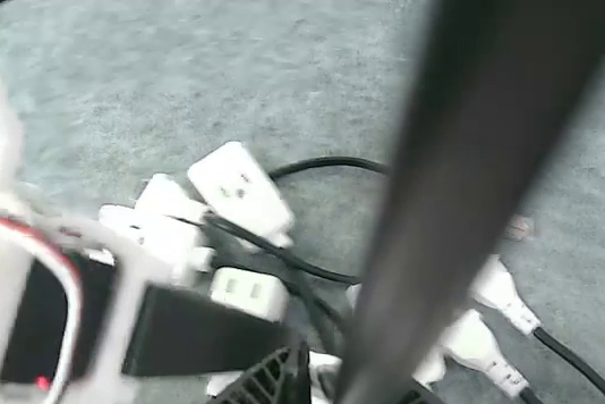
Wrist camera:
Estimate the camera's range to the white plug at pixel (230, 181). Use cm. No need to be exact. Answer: Its depth is about 24 centimetres.
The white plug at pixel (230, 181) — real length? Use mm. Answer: 55 millimetres.
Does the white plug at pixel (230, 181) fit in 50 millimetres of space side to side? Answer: Yes
